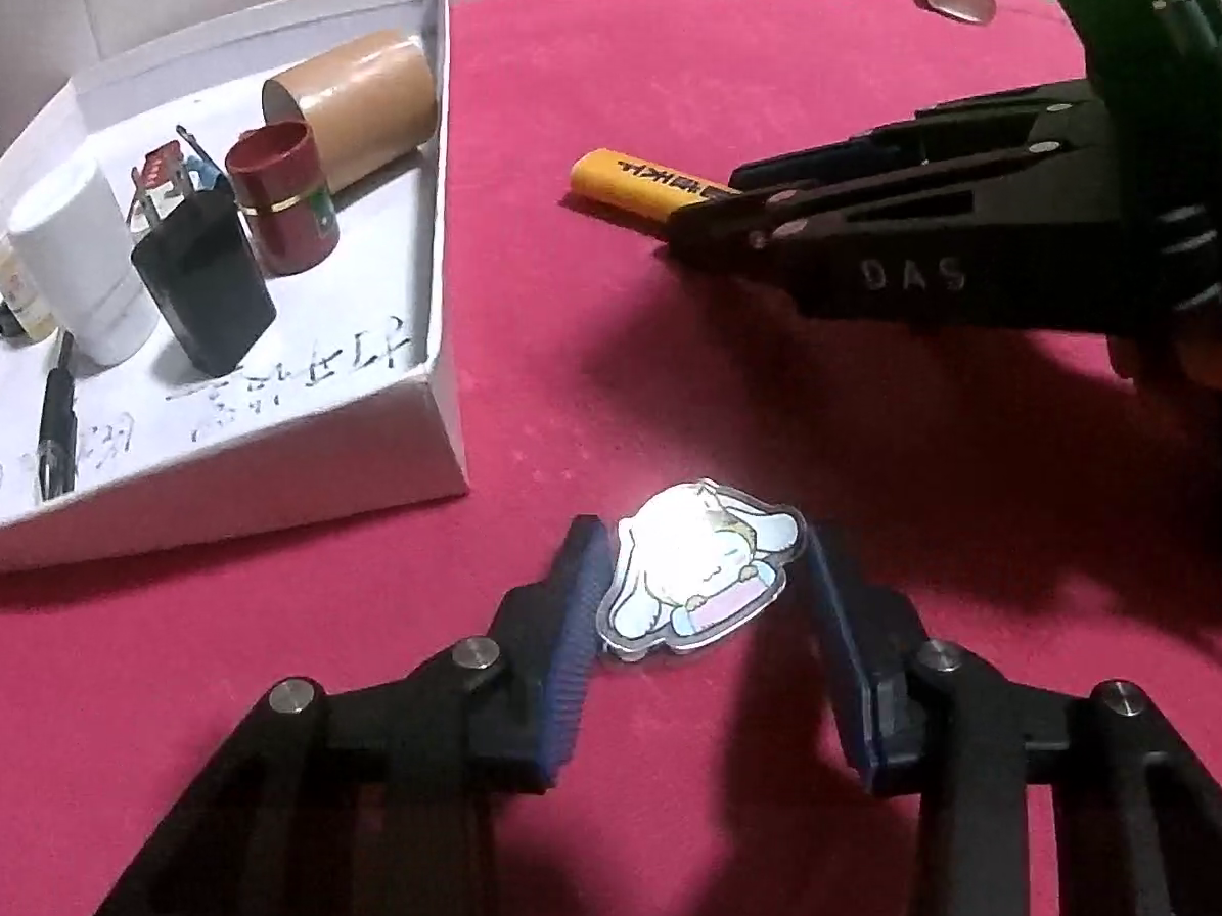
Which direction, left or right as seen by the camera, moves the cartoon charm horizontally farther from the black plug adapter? right
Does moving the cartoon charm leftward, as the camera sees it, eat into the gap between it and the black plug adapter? yes
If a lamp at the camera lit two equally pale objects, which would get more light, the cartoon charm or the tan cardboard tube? the cartoon charm
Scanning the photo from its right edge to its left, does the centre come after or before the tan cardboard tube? before
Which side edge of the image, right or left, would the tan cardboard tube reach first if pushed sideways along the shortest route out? left
